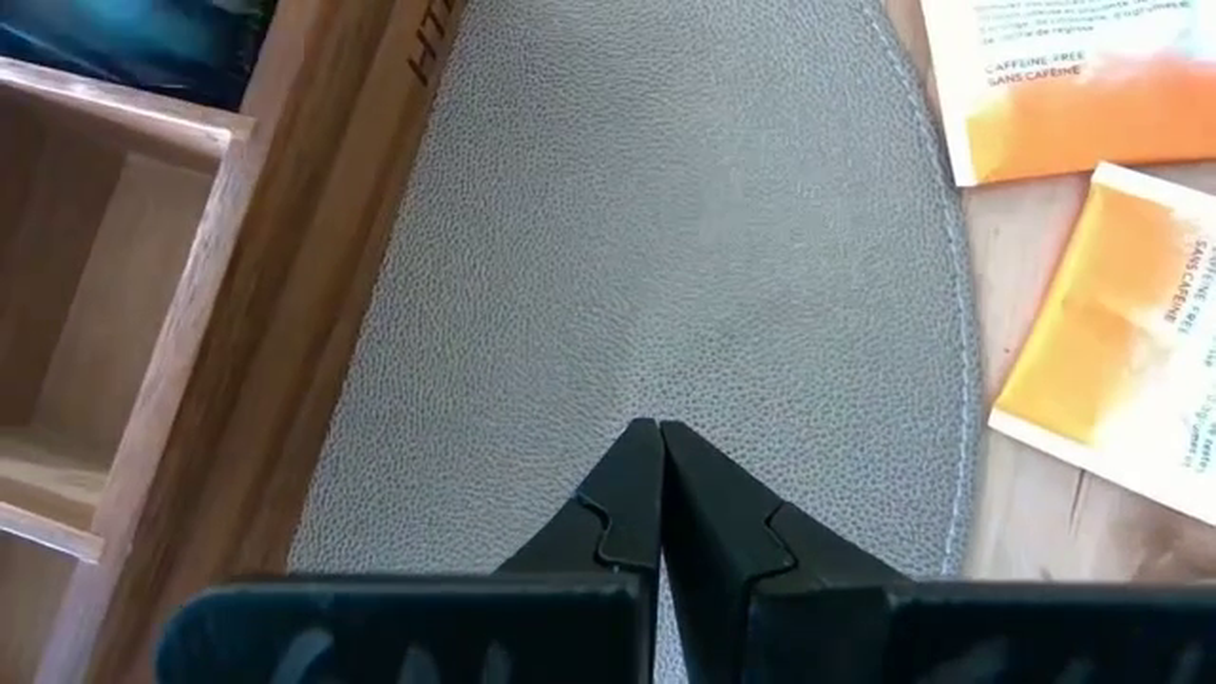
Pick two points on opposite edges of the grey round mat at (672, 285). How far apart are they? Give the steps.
Physical size: about 14.2 cm
Edge pixels: (379, 283), (970, 288)
Apparent size = sqrt((970 - 379)^2 + (288 - 283)^2) = 591 px
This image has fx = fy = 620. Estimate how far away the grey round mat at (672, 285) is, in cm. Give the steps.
Depth = focal length * physical size / apparent size = 620 * 14.2 / 591 = 14.9 cm
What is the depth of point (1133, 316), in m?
0.134
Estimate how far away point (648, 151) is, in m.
0.153
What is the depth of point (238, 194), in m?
0.109
